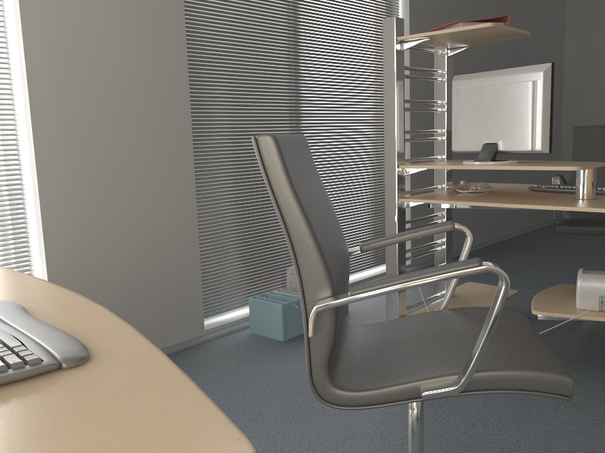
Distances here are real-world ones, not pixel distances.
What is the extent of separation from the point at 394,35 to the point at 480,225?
9.98 feet

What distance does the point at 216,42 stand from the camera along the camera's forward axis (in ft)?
10.7

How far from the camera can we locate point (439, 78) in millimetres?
3212

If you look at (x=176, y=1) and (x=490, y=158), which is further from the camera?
(x=176, y=1)

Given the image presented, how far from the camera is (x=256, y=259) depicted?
358cm

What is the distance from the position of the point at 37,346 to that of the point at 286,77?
2.96 m

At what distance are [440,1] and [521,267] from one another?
2125 millimetres

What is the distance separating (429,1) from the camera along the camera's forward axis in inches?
182

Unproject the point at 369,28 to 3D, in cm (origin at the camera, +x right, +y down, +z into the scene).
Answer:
(46, -135, 422)

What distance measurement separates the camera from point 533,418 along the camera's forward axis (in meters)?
2.22

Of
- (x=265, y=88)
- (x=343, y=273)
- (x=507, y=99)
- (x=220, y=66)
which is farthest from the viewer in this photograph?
(x=265, y=88)

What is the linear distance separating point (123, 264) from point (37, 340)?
197cm

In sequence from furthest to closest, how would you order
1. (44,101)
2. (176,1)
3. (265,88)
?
(265,88) > (176,1) > (44,101)

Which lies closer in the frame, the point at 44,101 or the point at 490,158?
the point at 44,101

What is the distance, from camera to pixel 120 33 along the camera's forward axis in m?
2.76

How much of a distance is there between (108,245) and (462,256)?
1690mm

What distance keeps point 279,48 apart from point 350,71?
67 cm

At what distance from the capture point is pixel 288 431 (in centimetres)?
220

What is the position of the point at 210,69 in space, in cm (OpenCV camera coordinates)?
(-48, -82, 323)

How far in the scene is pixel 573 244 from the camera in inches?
217

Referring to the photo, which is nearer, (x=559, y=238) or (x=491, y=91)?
(x=491, y=91)

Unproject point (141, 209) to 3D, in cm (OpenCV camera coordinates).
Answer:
(-75, -8, 290)

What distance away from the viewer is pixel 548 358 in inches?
52.9
